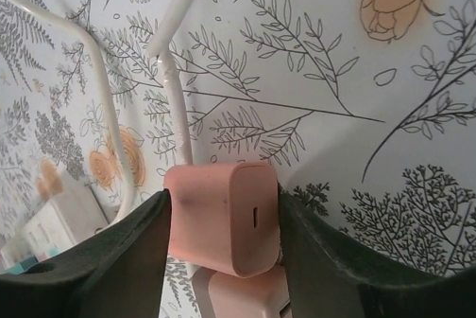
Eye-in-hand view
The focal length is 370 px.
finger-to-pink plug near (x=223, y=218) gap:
1.5 centimetres
